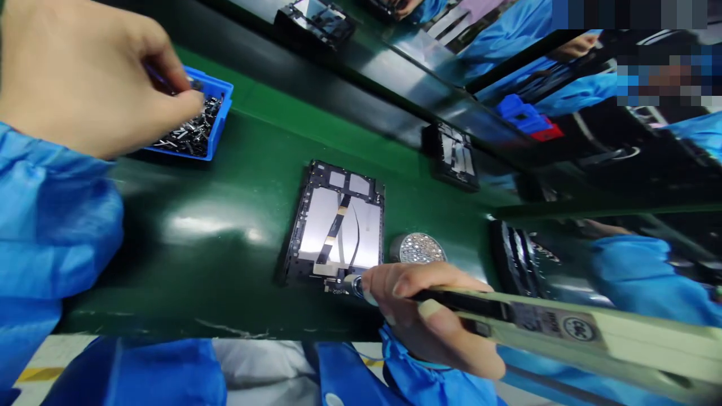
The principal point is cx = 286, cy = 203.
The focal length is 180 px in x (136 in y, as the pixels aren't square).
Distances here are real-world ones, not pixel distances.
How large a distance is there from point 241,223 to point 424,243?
33.3 cm

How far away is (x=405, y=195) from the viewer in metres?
0.377

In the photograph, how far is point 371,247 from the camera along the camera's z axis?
0.890 ft

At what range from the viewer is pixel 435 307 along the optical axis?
3.76 inches

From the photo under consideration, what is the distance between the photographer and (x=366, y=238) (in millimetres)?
273

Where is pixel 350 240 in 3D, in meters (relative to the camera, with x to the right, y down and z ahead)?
(0.097, 0.075, 0.272)

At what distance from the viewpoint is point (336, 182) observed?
0.935 feet

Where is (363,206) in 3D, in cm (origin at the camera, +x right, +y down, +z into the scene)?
(12.3, 0.8, 28.9)

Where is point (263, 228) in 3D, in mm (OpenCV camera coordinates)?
(-33, 46, 243)

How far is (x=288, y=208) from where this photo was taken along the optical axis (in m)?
0.264

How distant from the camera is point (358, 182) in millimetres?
302

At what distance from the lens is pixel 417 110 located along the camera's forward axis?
516 mm

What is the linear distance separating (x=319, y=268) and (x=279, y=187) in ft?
0.526

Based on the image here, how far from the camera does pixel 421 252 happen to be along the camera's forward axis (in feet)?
1.060
